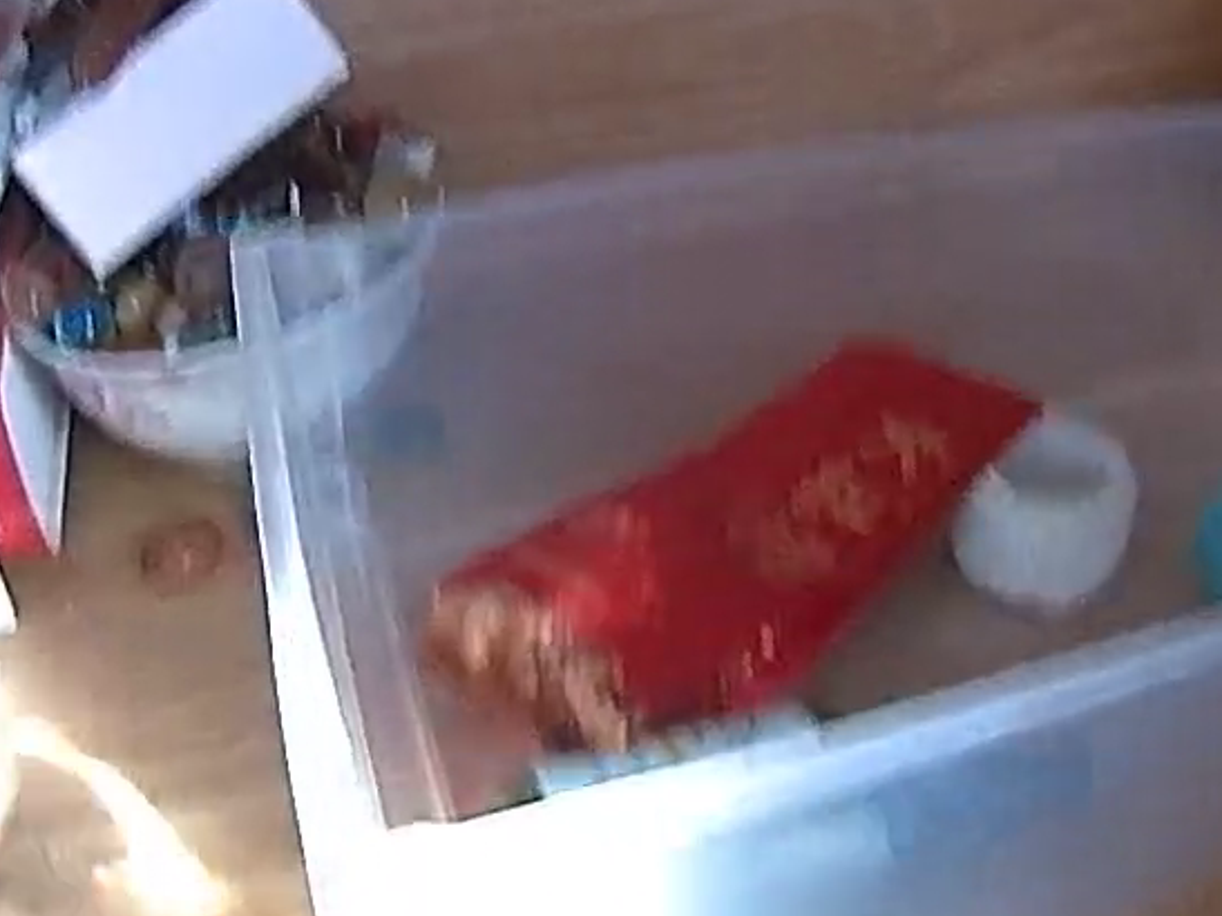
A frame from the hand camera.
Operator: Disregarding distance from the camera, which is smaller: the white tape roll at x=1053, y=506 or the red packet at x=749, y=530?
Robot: the white tape roll
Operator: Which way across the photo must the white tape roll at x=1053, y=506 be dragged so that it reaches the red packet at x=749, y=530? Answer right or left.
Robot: left
